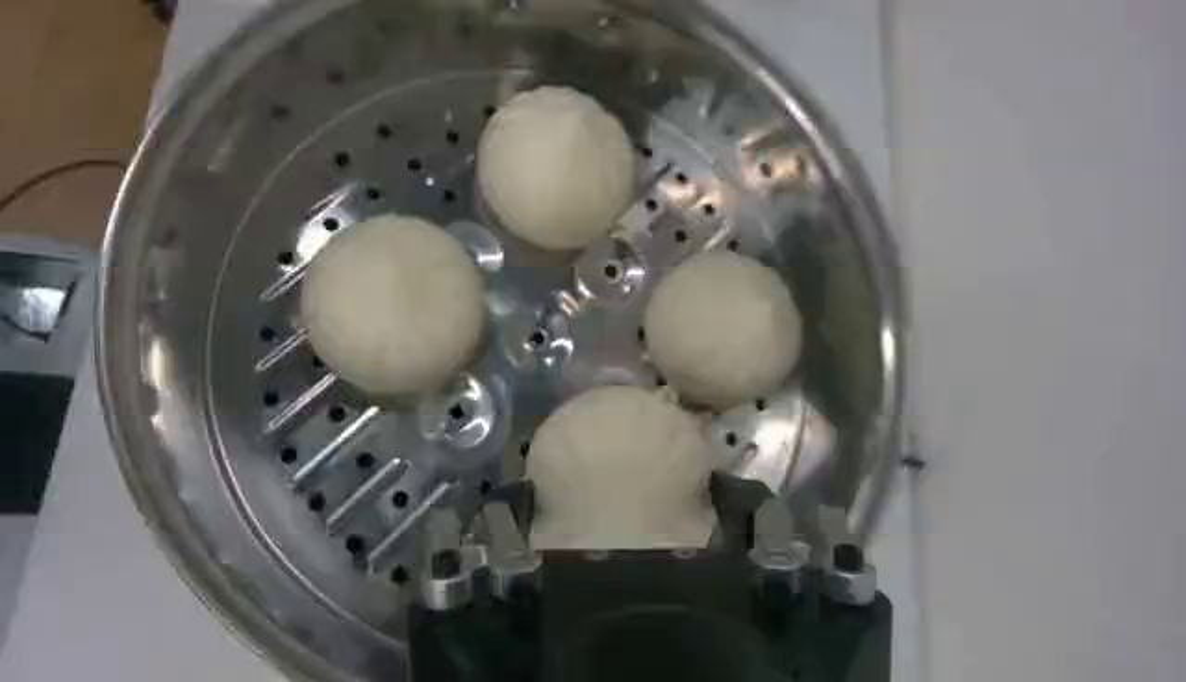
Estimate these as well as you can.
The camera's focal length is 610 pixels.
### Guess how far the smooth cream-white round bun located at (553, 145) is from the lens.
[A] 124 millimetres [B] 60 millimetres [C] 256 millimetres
[C] 256 millimetres

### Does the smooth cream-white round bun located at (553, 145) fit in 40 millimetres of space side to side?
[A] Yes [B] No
[B] No

